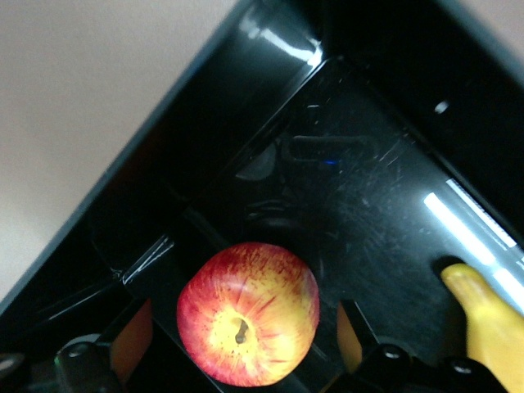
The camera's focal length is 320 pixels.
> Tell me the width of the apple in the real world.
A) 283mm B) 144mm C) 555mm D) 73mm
D
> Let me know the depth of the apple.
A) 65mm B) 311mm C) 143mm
C
